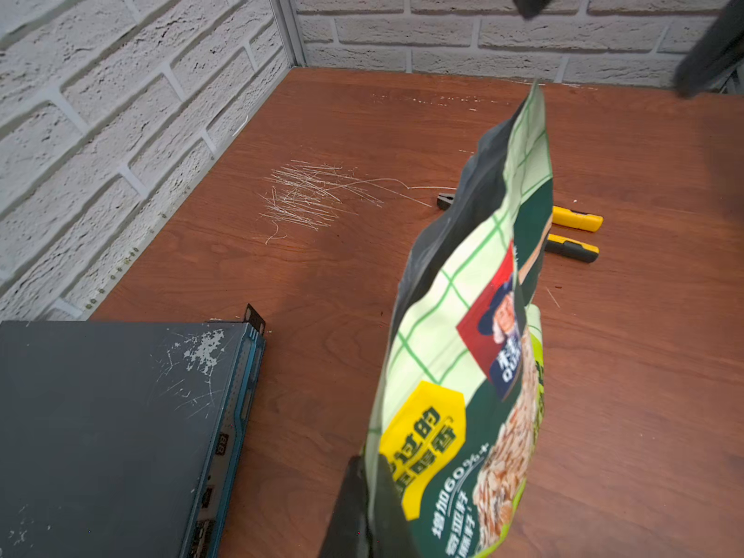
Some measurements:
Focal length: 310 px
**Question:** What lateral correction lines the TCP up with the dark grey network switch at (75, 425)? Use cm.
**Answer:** left 25.5

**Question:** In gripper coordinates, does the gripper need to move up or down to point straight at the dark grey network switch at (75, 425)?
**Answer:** down

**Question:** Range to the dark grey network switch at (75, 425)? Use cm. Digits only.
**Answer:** 27.0

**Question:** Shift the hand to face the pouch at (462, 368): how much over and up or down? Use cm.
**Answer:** right 3.0, then up 2.0

